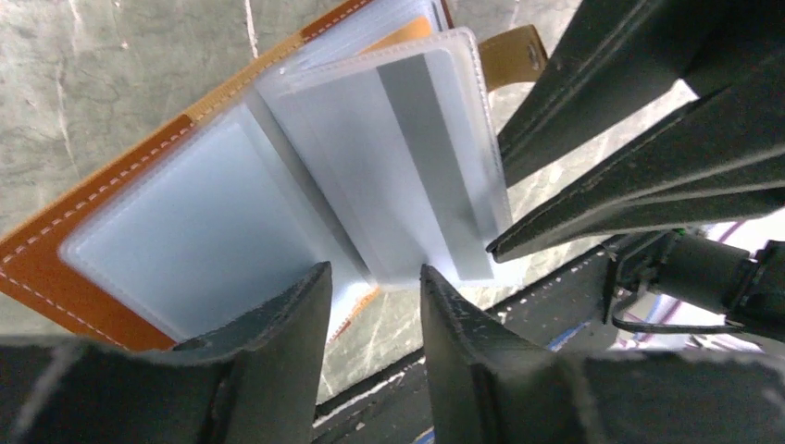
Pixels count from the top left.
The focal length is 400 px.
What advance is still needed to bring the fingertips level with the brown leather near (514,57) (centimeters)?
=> 6.2
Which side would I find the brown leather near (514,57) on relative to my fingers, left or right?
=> right
